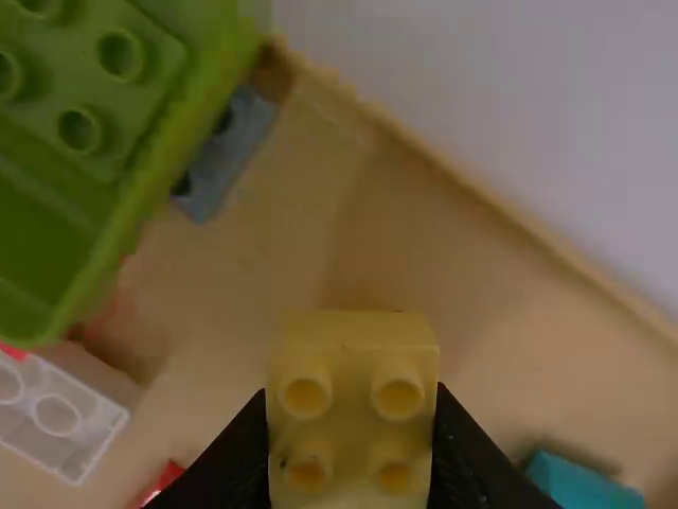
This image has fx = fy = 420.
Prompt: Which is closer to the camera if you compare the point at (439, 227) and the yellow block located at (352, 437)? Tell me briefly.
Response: The yellow block located at (352, 437) is nearer.

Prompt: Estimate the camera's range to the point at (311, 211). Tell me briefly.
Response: Looks like 102 mm.

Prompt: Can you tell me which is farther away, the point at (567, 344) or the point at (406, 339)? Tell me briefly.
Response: The point at (567, 344), it's more distant.

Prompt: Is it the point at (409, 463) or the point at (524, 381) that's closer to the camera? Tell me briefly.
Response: The point at (409, 463) is in front.

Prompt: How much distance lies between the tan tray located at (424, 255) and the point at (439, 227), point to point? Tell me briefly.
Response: roughly 8 mm

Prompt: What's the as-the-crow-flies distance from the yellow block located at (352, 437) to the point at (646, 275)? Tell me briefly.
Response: It comes to 87 mm.

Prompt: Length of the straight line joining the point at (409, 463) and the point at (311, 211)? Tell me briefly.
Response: Around 60 mm.

